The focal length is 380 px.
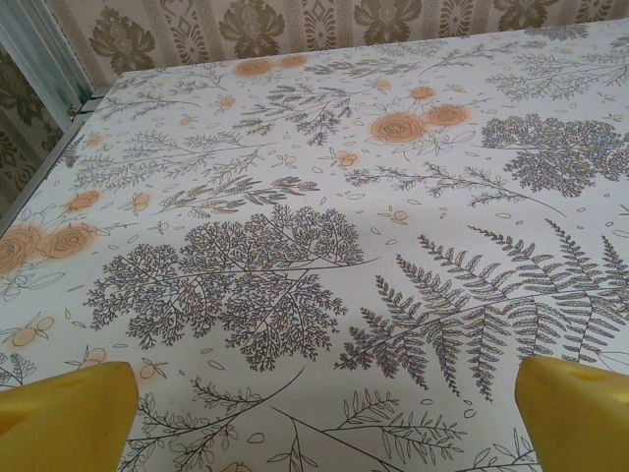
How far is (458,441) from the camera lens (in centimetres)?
14.7

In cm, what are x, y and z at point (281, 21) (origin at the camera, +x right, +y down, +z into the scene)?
(-3.8, -22.4, 39.6)

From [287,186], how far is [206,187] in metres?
0.058

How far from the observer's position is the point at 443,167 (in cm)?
25.5

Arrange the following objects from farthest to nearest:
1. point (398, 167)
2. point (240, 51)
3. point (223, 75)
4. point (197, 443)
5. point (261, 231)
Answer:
1. point (240, 51)
2. point (223, 75)
3. point (398, 167)
4. point (261, 231)
5. point (197, 443)

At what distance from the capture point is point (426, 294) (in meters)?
0.192

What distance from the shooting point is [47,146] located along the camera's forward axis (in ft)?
1.340

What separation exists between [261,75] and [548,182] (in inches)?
10.73

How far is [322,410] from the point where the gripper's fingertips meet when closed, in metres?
0.077

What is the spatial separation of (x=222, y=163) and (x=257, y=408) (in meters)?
0.181

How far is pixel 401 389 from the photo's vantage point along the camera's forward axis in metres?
0.162

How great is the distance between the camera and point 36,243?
24.8 cm

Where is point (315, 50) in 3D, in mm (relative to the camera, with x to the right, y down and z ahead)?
(-2, -204, 418)

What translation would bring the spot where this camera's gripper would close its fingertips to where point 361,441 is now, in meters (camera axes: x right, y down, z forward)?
(0.015, 0.047, 0.057)

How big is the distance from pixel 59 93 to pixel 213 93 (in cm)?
19.3

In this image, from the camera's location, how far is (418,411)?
156mm

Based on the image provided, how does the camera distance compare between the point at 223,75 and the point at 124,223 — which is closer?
the point at 124,223

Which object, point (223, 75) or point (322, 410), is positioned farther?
point (223, 75)

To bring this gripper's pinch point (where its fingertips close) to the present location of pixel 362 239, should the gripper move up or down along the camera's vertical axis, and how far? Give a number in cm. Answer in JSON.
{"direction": "up", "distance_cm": 3.3}

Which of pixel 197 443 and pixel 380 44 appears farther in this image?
pixel 380 44

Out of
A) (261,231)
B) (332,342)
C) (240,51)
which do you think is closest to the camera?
(332,342)

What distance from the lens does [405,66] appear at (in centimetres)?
35.6

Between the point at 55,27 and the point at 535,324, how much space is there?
1.634 ft

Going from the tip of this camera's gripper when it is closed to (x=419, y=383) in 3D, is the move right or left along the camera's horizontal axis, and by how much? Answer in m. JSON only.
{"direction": "right", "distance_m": 0.042}

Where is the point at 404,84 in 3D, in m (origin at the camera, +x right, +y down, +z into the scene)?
(0.076, -0.134, 0.334)

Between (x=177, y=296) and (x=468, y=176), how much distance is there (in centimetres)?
19.2

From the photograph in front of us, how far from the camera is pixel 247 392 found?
0.169 metres
